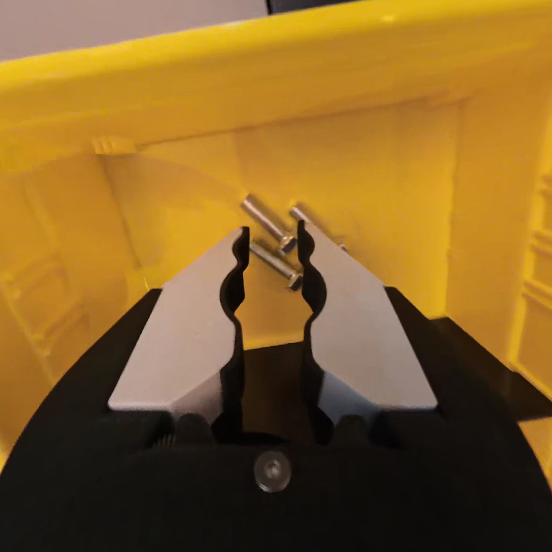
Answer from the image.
nearer of the surface at [458, 101] and the yellow bin @ [265, 69]: The yellow bin @ [265, 69].
camera-to-surface at [128, 278] distance: 165 millimetres.
range to the surface at [536, 281]: 132 millimetres.
camera-to-surface at [213, 345] distance: 77 millimetres.
the surface at [51, 382] observed depth: 112 millimetres.
